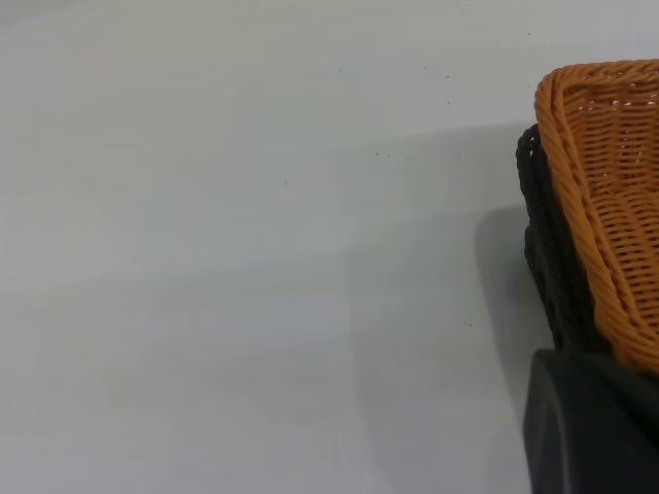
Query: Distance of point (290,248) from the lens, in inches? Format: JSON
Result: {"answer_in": 20}
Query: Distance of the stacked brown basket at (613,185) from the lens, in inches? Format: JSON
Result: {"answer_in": 18}
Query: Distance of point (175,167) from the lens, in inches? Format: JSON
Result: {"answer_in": 22}
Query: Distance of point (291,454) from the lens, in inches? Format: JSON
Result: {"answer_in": 16}
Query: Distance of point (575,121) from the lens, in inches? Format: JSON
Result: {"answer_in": 16}
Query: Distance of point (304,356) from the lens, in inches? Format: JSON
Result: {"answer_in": 18}
